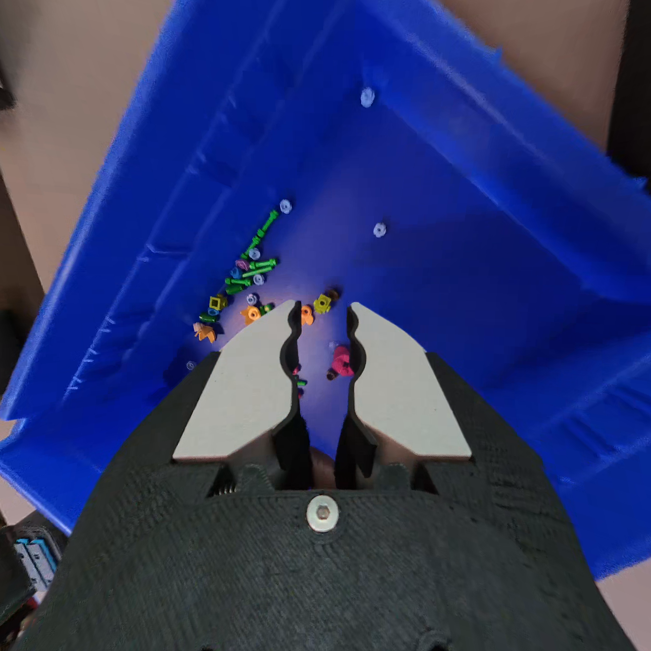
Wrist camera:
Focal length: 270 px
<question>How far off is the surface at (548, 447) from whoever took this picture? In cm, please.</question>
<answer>The camera is 12.6 cm from the surface at (548, 447).</answer>
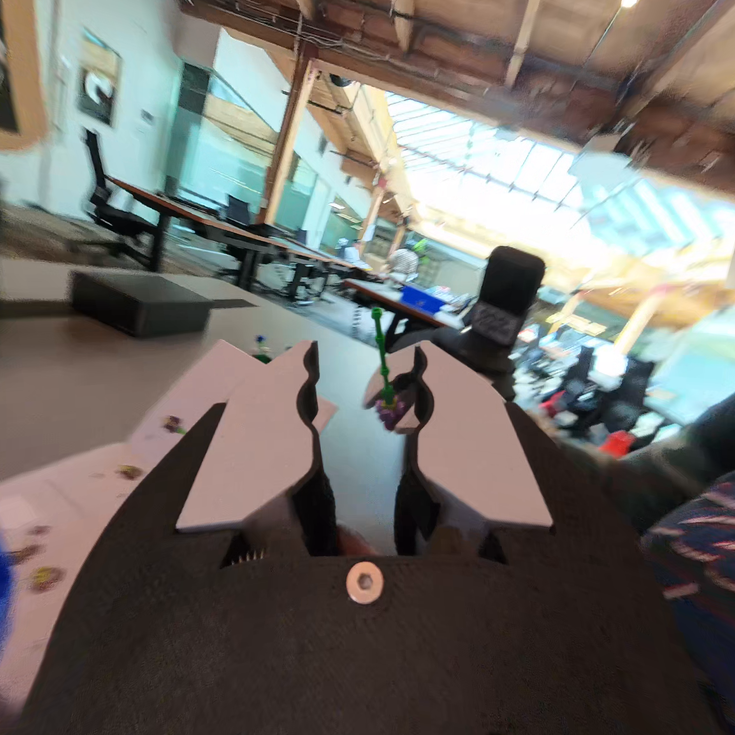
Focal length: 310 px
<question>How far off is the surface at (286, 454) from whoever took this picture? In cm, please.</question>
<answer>The camera is 7.6 cm from the surface at (286, 454).</answer>
